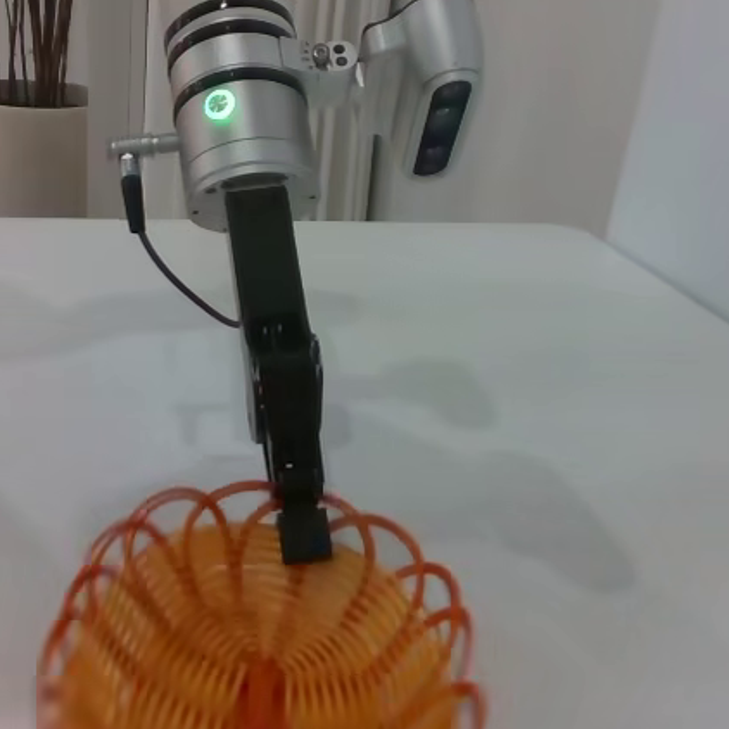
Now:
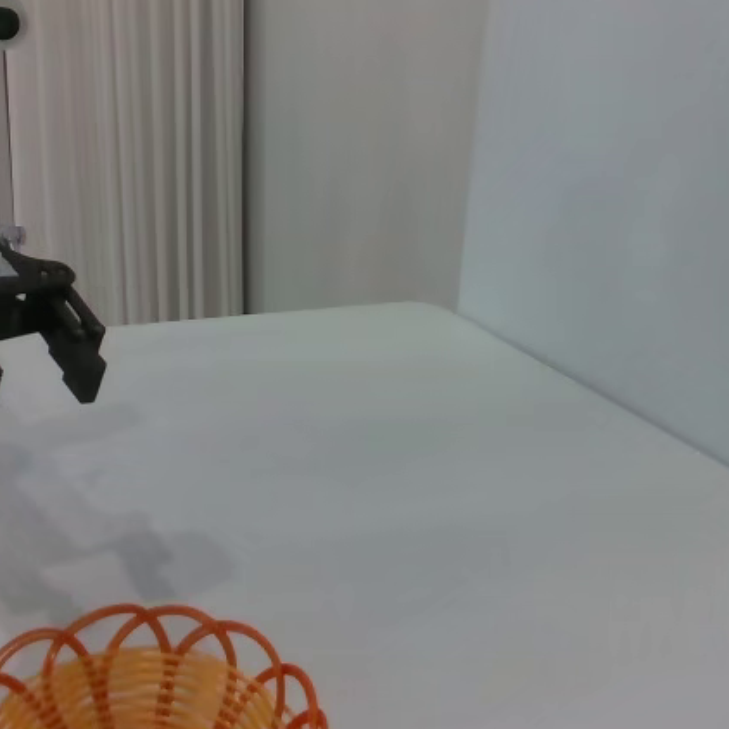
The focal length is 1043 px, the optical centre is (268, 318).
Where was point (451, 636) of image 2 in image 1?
[598, 559]
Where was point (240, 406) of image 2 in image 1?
[376, 305]
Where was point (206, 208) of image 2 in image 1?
[341, 109]
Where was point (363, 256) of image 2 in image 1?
[506, 170]
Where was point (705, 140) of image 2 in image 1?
out of view
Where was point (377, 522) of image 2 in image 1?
[519, 435]
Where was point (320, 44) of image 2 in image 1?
out of view
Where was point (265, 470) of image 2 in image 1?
[400, 371]
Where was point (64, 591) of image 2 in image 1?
[195, 463]
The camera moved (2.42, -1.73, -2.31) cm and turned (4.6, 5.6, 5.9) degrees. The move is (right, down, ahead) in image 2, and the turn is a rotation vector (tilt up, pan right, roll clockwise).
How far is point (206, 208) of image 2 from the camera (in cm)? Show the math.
In image 1: (341, 109)
Lens distortion: small
With the camera's turn undone = (341, 109) rotated by (-4.6, -5.6, -5.9) degrees = (221, 194)
Disparity in x = 221 - 206 = 15 px
Pixels from centre = 221 - 268 = -47 px
Depth = (focal length · move right - pixels from centre · move ahead) / disparity = (1043 · 2.42 - (-47) · (-2.31)) / 15 = (2524.06 - 108.57) / 15 = 2415.49 / 15 = 161.0 cm
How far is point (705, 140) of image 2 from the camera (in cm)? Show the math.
In image 1: out of view, so can't triangulate
Depth ≈ 65.9 cm
